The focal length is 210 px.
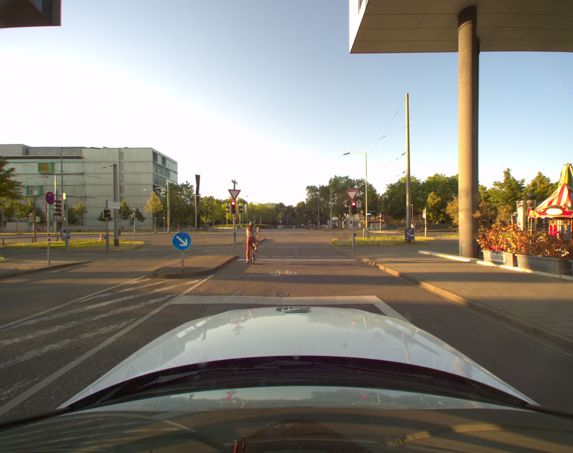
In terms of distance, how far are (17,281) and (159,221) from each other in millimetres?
75274

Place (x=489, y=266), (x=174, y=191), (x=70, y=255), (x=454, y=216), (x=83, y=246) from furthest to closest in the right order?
(x=174, y=191) → (x=83, y=246) → (x=70, y=255) → (x=454, y=216) → (x=489, y=266)

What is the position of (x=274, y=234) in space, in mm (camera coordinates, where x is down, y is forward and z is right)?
(1392, 32104, -2406)

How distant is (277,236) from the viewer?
2839cm

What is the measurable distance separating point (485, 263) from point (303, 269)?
6461 millimetres

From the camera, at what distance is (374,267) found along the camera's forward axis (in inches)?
321

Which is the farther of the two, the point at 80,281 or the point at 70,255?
the point at 70,255

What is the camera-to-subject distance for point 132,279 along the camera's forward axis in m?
6.52

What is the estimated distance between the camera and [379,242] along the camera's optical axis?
55.1 ft

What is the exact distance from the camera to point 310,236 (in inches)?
1092

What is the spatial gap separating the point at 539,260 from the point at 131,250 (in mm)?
21183

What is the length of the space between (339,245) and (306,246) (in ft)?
8.22

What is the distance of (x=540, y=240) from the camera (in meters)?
6.03

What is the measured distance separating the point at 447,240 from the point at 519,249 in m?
14.3

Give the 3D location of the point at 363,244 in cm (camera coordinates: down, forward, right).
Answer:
(147, 1667, 564)

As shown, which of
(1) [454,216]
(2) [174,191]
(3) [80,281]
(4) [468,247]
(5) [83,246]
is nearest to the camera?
(3) [80,281]

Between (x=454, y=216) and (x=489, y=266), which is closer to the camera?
(x=489, y=266)

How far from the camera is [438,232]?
34.9m

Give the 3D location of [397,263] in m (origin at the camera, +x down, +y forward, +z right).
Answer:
(1.44, 8.18, 4.07)

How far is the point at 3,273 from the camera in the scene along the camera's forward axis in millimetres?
7703

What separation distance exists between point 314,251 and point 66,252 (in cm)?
1612

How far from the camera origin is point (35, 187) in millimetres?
67875

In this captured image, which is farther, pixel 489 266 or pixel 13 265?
pixel 13 265
